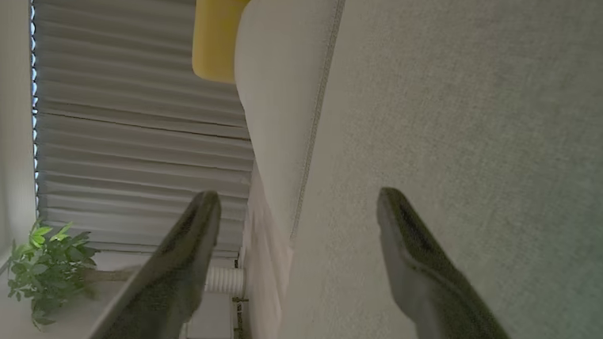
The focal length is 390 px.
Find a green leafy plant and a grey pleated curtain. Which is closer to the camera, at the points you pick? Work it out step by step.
Green leafy plant: pixel (47, 267), depth ≈ 306.5 cm
Grey pleated curtain: pixel (127, 92), depth ≈ 352.9 cm
Compare the depths: 306.5 < 352.9
Closer to the camera: green leafy plant
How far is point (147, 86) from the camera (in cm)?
354.0
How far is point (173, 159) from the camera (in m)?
3.808
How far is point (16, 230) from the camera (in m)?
3.794
